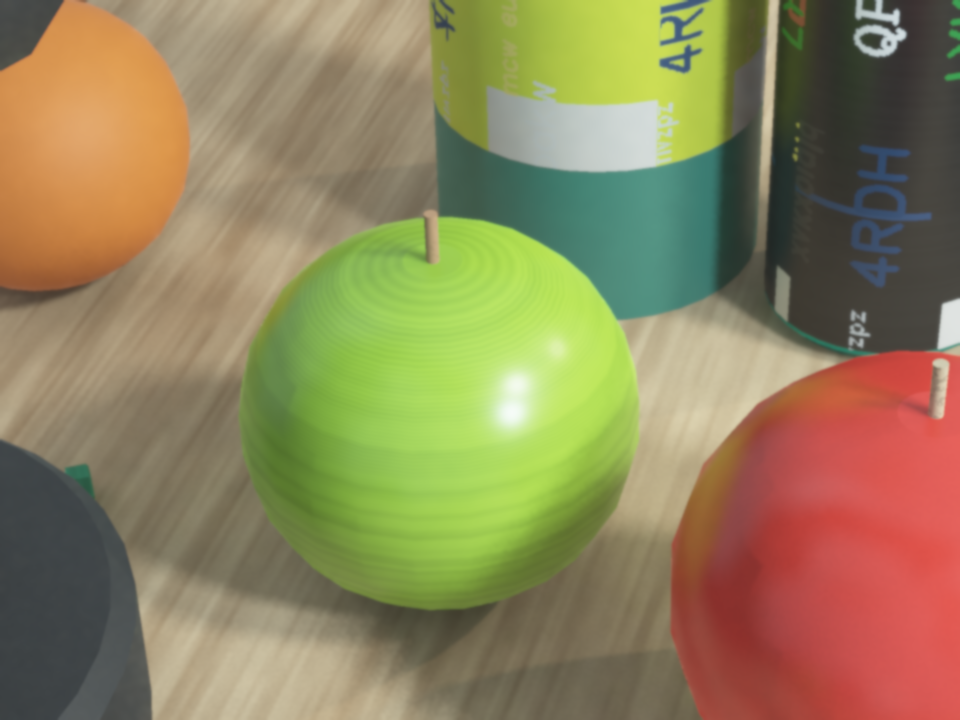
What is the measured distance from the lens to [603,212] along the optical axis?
52.5 cm

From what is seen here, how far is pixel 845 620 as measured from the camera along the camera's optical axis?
1.221 ft

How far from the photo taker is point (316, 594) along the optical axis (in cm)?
47.2

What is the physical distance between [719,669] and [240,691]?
10.4 centimetres

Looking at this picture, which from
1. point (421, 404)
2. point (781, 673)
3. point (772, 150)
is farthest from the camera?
point (772, 150)

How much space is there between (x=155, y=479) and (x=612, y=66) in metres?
0.129

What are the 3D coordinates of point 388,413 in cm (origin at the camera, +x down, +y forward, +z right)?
(0.9, 42.3, -1.6)

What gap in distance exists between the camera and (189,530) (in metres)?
0.488

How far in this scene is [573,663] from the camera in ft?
1.490

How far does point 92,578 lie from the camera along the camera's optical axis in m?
0.425

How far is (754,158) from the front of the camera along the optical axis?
1.784ft

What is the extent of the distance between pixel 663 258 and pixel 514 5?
2.78 inches

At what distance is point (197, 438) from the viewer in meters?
0.512

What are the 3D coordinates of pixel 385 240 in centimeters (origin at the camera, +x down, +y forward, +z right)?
(-2.2, 44.7, -1.8)

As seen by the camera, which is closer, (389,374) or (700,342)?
(389,374)

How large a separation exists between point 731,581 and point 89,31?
0.222 m

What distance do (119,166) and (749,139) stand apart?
0.140 metres

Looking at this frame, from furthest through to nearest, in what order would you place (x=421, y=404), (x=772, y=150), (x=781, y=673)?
1. (x=772, y=150)
2. (x=421, y=404)
3. (x=781, y=673)

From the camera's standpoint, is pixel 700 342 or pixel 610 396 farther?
pixel 700 342

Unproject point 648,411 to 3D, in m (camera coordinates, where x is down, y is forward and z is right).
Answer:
(0.011, 0.516, 0.036)

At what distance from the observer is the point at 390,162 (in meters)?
0.600

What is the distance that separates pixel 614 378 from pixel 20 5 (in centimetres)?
14.0

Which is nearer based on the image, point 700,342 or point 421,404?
point 421,404
